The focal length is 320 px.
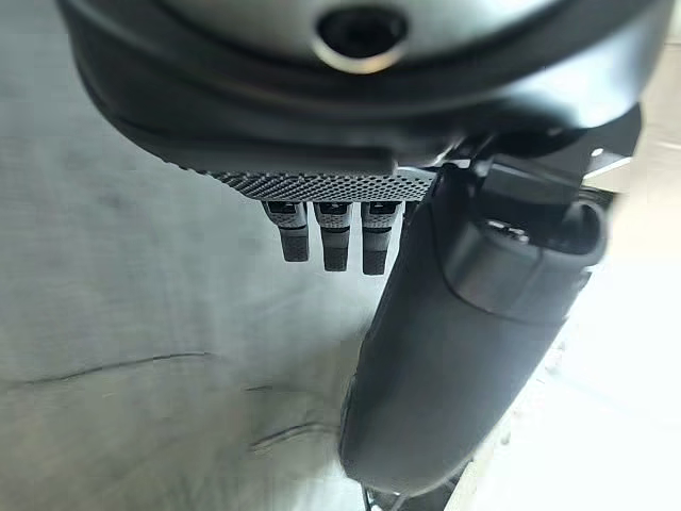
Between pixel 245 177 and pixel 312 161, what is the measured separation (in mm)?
31

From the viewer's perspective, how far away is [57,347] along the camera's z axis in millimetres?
533

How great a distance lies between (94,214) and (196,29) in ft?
1.968

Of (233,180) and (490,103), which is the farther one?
(233,180)

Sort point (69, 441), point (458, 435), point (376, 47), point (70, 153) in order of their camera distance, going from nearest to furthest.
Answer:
1. point (376, 47)
2. point (458, 435)
3. point (70, 153)
4. point (69, 441)

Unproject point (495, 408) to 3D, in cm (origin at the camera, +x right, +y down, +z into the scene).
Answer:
(3.3, 3.3, 7.7)

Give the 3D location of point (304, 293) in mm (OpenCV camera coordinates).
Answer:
(-165, 82, 1038)

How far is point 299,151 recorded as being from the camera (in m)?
0.066

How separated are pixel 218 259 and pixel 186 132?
714 mm

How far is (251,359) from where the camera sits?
935mm

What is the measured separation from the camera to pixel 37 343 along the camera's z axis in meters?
0.508

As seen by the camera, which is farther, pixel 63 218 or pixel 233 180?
pixel 63 218

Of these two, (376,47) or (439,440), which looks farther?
(439,440)

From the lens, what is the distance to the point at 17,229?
44.5 cm

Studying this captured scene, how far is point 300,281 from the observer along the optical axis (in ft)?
3.257

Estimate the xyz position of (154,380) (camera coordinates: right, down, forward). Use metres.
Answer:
(-0.437, 0.245, 0.702)

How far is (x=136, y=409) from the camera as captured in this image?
0.690 metres

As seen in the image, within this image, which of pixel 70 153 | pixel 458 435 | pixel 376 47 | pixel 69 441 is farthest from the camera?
pixel 69 441

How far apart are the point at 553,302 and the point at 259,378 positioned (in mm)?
1046

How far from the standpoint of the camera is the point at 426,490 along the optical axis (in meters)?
0.093

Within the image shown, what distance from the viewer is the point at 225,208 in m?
0.692

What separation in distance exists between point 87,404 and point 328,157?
0.785 m
